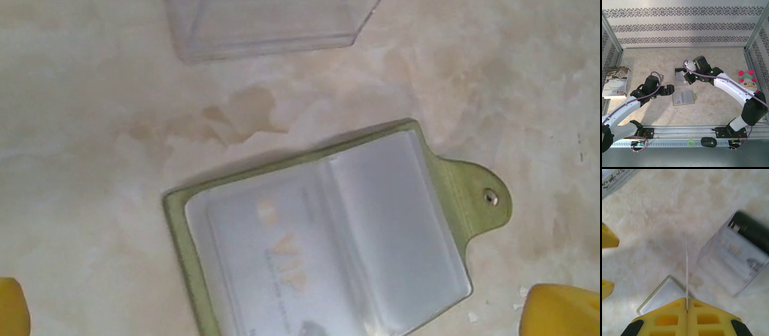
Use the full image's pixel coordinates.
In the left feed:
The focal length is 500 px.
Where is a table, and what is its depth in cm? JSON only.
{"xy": [1, 136], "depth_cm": 19.8}
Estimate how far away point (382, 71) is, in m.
0.294
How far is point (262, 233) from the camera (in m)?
0.226
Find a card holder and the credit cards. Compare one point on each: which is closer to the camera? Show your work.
Card holder: pixel (380, 236), depth ~ 25.3 cm
Credit cards: pixel (272, 292), depth ~ 22.4 cm
Compare the depths: 22.4 < 25.3
Closer to the camera: credit cards
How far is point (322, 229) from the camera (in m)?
0.239
